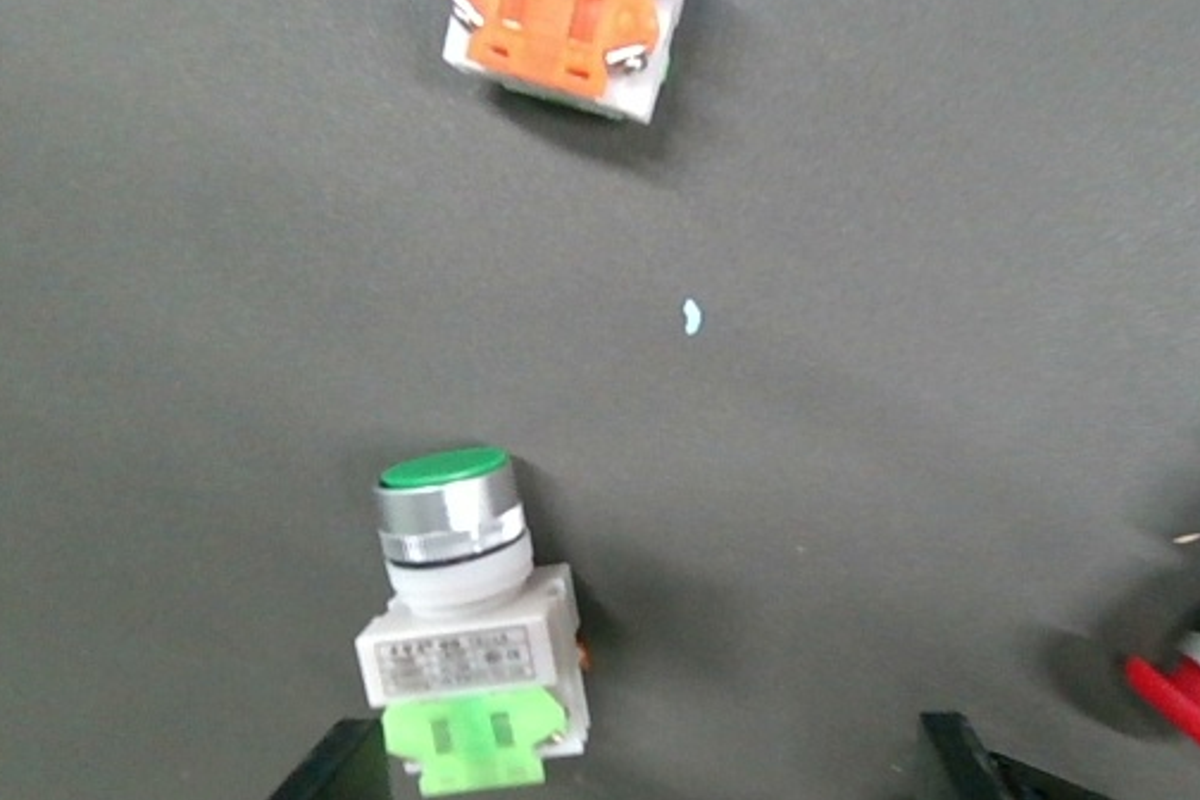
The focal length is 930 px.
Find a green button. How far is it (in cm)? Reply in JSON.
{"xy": [465, 465], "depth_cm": 17.7}
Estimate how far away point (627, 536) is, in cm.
19.7
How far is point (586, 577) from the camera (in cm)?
20.0
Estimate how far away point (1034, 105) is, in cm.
17.9
